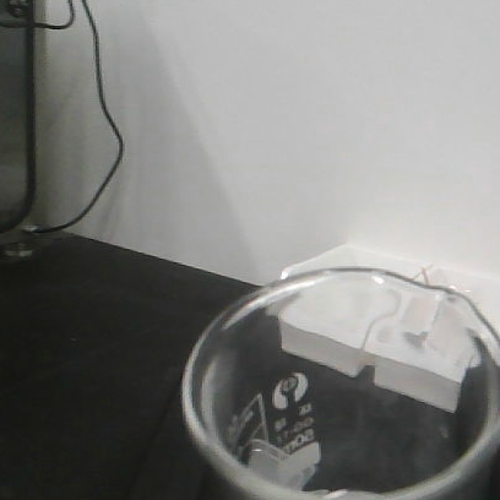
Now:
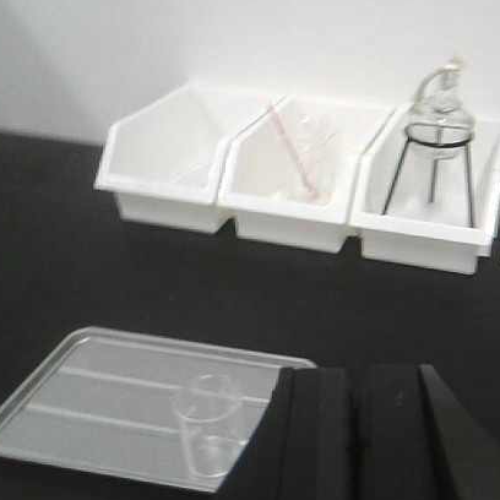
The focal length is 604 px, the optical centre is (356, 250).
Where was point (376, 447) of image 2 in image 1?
on the gripper
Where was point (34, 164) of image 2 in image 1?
[203, 292]
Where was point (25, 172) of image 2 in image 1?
[194, 297]
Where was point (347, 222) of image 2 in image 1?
hidden
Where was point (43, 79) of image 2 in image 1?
[225, 223]
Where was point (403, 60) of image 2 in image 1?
out of view
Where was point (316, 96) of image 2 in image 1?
[463, 267]
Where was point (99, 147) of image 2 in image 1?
[257, 286]
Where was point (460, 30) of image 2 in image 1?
out of view
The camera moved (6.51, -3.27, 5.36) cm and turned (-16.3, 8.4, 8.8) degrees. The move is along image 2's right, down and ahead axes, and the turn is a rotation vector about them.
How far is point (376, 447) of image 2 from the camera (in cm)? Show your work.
In image 1: it moves with the camera, so can't triangulate
Estimated depth ≈ 9.3 cm
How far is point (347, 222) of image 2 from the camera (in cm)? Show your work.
In image 1: hidden, so can't triangulate
Estimated depth ≈ 65.6 cm
